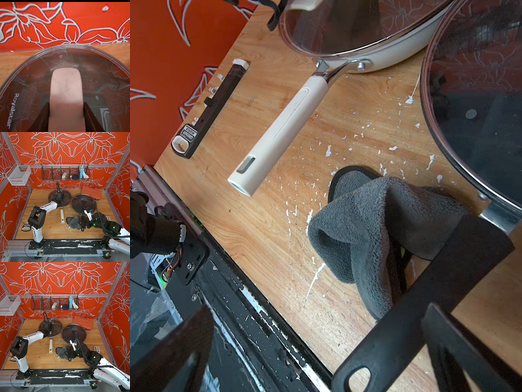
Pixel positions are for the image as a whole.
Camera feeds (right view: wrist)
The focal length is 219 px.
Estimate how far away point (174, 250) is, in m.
0.432
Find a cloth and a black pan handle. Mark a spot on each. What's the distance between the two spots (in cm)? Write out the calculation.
Cloth: pixel (370, 224), depth ~ 18.1 cm
Black pan handle: pixel (420, 299), depth ~ 15.6 cm
Difference across the image ~ 5.5 cm
Depth difference = 18.1 - 15.6 = 2.5 cm
Total distance = sqrt(difference across the image**2 + depth difference**2) = sqrt(5.5**2 + 2.5**2) = 6.0 cm
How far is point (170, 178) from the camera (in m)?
0.553
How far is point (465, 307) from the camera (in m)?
0.223
